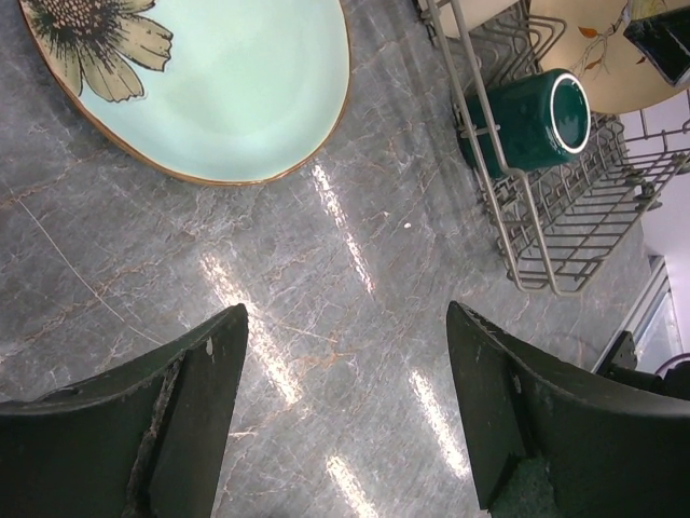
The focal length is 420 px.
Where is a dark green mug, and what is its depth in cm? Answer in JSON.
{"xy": [540, 110], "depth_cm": 35.2}
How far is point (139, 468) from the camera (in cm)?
7.5
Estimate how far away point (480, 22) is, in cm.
38.1
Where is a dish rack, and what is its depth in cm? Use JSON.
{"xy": [562, 218], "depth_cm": 54.7}
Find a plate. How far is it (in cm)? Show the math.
Position in the image: (221, 92)
Edges: (66, 92), (346, 92)
Size in pixels = 346 - 66 = 280 px
True size ≈ 17.6 cm
Distance = focal length · true size / size in pixels = 420 · 17.6 / 280 = 26.4 cm
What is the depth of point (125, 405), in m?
0.070
